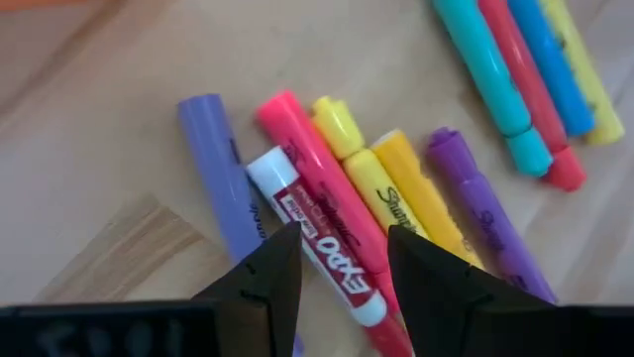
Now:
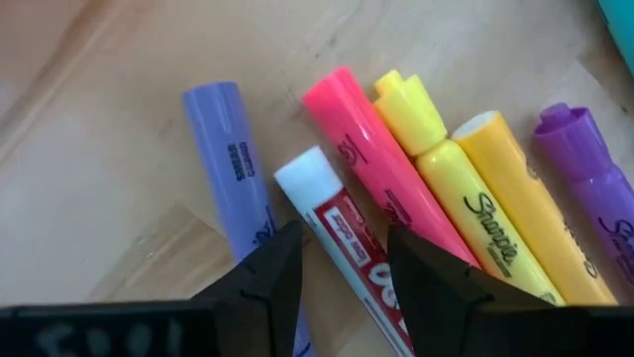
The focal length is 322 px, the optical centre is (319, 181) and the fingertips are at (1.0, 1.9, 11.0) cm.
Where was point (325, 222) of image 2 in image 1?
[282, 204]
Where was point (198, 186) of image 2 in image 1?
[169, 179]
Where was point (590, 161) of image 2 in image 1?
[465, 168]
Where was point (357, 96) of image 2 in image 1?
[298, 113]
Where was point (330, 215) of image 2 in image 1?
[285, 199]
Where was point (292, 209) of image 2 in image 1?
[259, 194]
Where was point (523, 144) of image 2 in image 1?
[418, 153]
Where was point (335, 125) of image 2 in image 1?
[283, 133]
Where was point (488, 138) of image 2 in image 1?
[395, 149]
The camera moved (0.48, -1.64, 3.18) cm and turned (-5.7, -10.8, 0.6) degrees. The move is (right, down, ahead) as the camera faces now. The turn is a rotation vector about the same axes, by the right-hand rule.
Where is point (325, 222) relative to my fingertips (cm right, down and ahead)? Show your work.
Match in image 1: (282, 204)
Lens distortion: small
Corrected for the turn = (282, 204) rotated by (5.7, 10.8, -0.6) degrees = (343, 172)
Parallax in y = 172 - 222 = -50 px
Pixels from centre = 172 - 181 = -9 px
Depth = (focal length * move down - pixels from centre * move ahead) / parallax = (322 * (-1.64) - (-9) * 3.18) / (-50) = (-528.08 - (-28.62)) / (-50) = -499.46 / (-50) = 10.0 cm
Right of the camera = (x - centre x) * depth / focal length = (325 - 319) * 10.0 / 322 = 0.2 cm
Down from the camera = (y - centre y) * depth / focal length = (222 - 181) * 10.0 / 322 = 1.3 cm
Offset = (right, down, depth) - fingertips = (0.2, 1.3, 10.0) - (1.0, 1.9, 11.0) = (-0.8, -0.6, -1.0) cm
Between the fingers? yes
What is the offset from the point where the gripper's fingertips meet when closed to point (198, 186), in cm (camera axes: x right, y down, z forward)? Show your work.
Match in image 1: (169, 179)
Lens distortion: small
Corrected for the turn = (169, 179) rotated by (5.7, 10.8, -0.6) degrees = (237, 149)
Parallax in x = 237 - 198 = 39 px
Pixels from centre = 237 - 319 = -82 px
Depth = (focal length * move right - pixels from centre * move ahead) / parallax = (322 * 0.48 - (-82) * 3.18) / 39 = (154.56 - (-260.76)) / 39 = 415.32 / 39 = 10.6 cm
Right of the camera = (x - centre x) * depth / focal length = (198 - 319) * 10.6 / 322 = -4.0 cm
Down from the camera = (y - centre y) * depth / focal length = (186 - 181) * 10.6 / 322 = 0.2 cm
Offset = (right, down, depth) - fingertips = (-4.0, 0.2, 10.6) - (1.0, 1.9, 11.0) = (-5.0, -1.7, -0.4) cm
Between the fingers? no
